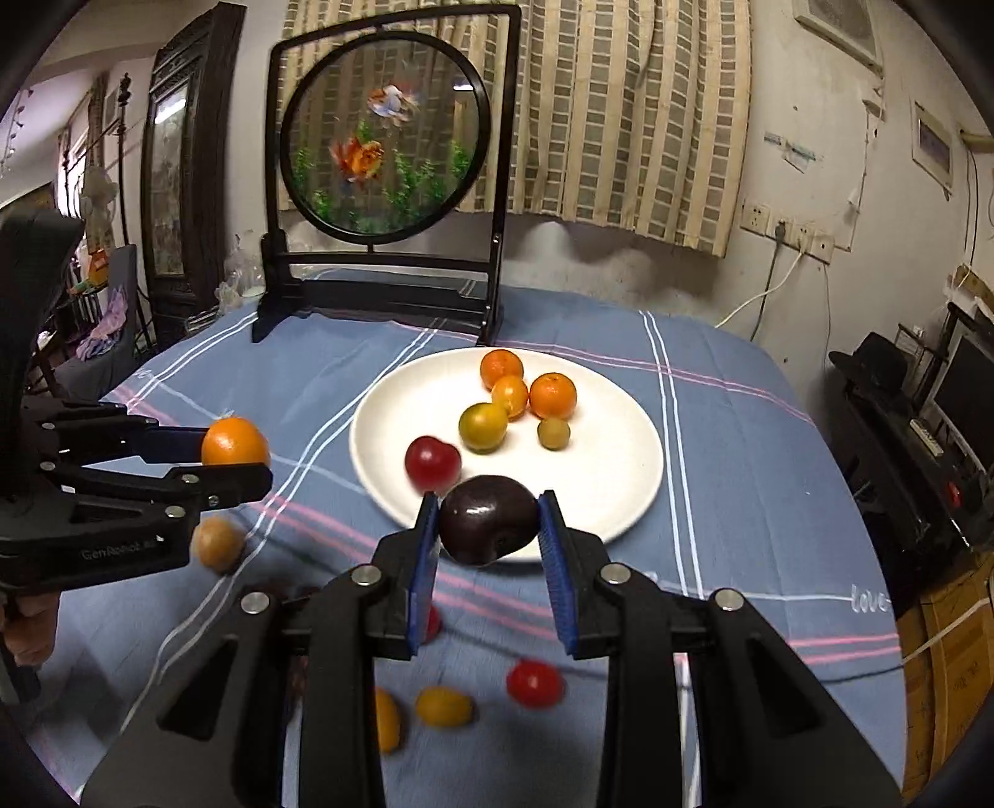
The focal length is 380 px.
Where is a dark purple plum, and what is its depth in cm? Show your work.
Position in the image: (489, 519)
Edge pixels: (467, 479), (505, 555)
Size in the image = √((505 - 467)² + (555 - 479)²) = 85 px
Physical size ≈ 2.6 cm
Distance = focal length · physical size / size in the image = 380 · 2.6 / 85 = 11.6 cm
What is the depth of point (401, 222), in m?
0.437
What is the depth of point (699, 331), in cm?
54.1
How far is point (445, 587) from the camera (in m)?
0.219
